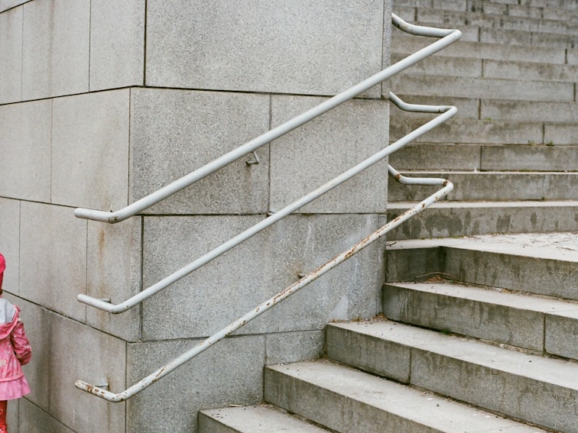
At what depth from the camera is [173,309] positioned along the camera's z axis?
5.33 metres

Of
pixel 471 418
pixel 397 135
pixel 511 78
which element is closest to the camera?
pixel 471 418

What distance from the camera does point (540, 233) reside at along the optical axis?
7.27m

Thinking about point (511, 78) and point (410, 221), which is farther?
point (511, 78)

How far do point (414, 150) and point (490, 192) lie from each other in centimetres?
68

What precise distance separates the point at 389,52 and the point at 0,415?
3.26m

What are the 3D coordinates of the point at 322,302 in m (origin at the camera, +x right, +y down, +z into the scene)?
(0.20, 0.52, 5.86)

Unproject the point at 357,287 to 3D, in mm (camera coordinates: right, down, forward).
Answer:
(421, 437, 5972)

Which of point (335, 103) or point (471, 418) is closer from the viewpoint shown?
point (471, 418)

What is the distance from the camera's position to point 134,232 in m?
5.15

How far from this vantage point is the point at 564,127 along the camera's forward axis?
8.72m

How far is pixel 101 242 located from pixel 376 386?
1.73 meters

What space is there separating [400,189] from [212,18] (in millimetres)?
2324

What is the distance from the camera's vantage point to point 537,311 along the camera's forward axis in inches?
194

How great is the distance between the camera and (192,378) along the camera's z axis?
5433mm

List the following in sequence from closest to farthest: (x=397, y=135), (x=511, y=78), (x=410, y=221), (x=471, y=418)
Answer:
(x=471, y=418) → (x=410, y=221) → (x=397, y=135) → (x=511, y=78)

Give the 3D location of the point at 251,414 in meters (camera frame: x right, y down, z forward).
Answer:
(-0.21, 1.11, 5.43)

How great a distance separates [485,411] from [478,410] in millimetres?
38

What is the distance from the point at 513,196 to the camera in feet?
25.3

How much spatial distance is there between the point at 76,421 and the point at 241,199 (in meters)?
1.73

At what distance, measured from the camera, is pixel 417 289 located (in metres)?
5.84

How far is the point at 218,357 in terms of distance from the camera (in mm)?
5517

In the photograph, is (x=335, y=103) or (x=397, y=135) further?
(x=397, y=135)
